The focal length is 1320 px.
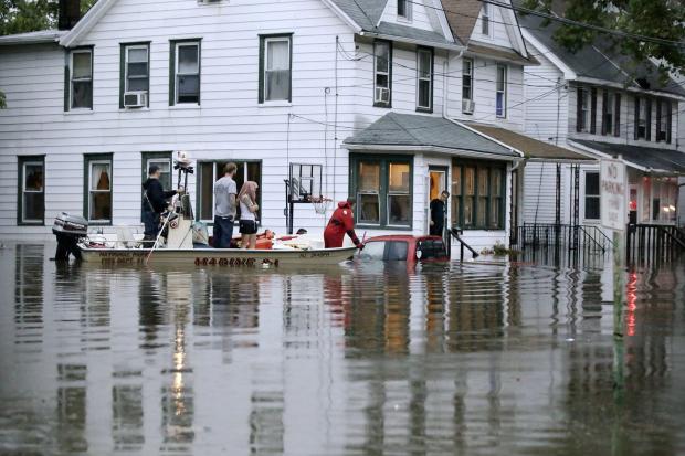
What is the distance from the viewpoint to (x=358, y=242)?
89.7 ft

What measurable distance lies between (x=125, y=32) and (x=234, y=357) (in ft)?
88.0

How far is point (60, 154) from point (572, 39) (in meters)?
15.6

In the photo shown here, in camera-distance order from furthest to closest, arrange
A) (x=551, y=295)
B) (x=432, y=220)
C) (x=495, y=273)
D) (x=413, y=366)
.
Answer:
(x=432, y=220) > (x=495, y=273) > (x=551, y=295) > (x=413, y=366)

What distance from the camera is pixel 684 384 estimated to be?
37.9 feet

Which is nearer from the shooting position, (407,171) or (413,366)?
(413,366)

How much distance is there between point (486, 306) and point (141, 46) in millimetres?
22122

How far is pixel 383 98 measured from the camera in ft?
117

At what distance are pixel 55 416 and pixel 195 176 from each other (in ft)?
90.8

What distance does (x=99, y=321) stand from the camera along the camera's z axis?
51.0ft

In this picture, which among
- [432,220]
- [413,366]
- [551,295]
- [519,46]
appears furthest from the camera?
[519,46]

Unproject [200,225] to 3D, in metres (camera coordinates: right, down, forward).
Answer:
(-2.87, -0.04, 26.66)

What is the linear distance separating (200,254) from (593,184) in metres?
27.6

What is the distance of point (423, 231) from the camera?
35.0 meters

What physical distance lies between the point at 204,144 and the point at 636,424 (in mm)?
28201

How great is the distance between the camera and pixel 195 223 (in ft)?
87.1

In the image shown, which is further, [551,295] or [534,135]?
[534,135]

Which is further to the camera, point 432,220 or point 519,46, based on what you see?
point 519,46

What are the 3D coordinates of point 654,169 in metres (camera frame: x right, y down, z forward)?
(11.56, -2.17, 48.84)

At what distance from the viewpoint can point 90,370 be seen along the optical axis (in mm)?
11758

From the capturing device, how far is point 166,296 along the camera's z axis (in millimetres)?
18828

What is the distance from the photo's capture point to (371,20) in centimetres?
3494

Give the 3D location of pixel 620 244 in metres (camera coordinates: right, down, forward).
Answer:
(2.49, 0.15, 11.84)
